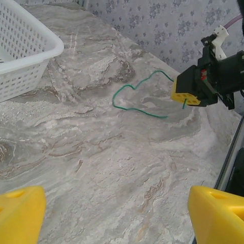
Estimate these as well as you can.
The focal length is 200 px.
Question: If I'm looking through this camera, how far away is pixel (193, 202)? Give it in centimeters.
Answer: About 9.1 centimeters from the camera.

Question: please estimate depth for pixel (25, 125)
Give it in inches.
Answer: The depth is 12.8 inches.

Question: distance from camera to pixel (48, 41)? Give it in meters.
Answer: Around 0.335 meters.

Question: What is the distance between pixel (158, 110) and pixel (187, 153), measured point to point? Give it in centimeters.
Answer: My estimate is 12.1 centimeters.

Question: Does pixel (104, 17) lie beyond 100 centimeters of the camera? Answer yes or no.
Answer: No

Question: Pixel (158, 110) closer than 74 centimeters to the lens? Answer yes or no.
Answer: Yes

